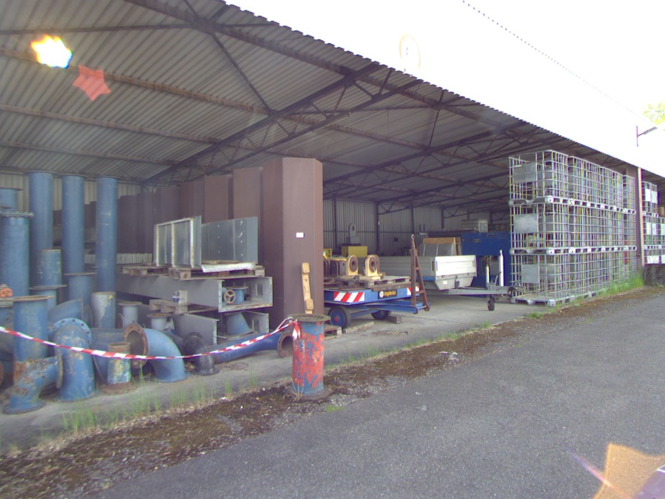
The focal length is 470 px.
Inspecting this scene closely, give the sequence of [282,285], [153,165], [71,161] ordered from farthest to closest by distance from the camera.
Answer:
[153,165] → [71,161] → [282,285]

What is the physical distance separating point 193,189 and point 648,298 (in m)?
11.6

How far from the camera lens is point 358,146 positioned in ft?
57.0

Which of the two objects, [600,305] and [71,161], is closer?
[600,305]

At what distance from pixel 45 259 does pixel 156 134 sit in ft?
27.3

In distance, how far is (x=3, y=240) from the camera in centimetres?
557

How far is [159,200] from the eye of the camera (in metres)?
9.77

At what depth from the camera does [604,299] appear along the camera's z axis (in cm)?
1227

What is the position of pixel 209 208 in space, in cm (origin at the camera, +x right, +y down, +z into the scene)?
(-225, -72, 847)

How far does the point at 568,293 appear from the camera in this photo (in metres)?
12.0

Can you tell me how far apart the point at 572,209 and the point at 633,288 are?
310 cm

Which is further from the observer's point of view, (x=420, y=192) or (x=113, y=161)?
(x=420, y=192)

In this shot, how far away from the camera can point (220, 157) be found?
16926mm

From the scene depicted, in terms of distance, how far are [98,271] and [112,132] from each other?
7388 millimetres

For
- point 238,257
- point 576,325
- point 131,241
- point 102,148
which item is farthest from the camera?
point 102,148

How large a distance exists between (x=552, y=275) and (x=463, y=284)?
2.58 m

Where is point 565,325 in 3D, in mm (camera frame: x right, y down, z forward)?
(4089, 1281, 8788)

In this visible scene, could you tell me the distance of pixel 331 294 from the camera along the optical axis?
7.90 m

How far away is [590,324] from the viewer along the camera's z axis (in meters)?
8.84

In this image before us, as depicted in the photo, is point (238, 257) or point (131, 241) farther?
point (131, 241)

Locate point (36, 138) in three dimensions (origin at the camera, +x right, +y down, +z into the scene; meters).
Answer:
(-8.50, -3.07, 12.84)

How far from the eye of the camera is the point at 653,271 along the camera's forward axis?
643 inches

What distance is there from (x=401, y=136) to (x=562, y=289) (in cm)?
713
